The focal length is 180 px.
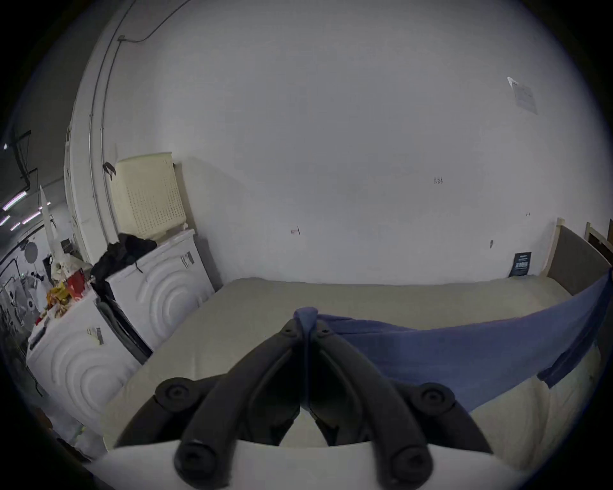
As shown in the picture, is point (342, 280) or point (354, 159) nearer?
point (354, 159)

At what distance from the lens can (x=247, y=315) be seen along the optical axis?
0.709 metres

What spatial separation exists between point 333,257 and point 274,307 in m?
0.354

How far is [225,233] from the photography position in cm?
98.9

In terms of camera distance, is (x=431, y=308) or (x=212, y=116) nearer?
(x=431, y=308)

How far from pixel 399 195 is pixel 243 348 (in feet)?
2.698

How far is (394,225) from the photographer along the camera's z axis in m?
0.701

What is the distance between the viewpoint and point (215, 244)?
1056 millimetres

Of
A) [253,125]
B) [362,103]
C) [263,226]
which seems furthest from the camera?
[263,226]

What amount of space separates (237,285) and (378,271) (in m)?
0.744

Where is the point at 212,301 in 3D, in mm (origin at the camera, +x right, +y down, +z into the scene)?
(-482, 284, 821)

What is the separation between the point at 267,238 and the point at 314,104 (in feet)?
2.190

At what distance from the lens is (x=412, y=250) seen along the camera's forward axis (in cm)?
71.4

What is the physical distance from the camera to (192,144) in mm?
810

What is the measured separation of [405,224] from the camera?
0.683 m

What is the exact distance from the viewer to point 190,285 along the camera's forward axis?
865mm

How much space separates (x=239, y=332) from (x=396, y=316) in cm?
59.7

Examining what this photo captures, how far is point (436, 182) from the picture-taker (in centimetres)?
57.5

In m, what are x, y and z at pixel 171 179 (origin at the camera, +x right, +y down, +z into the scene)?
(-0.781, -0.383, 0.813)

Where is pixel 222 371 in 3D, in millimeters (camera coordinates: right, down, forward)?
(-274, 407, 451)

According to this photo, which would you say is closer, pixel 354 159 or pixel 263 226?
pixel 354 159

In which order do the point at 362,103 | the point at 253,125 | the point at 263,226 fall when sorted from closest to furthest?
the point at 362,103, the point at 253,125, the point at 263,226

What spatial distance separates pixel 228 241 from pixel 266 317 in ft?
1.766
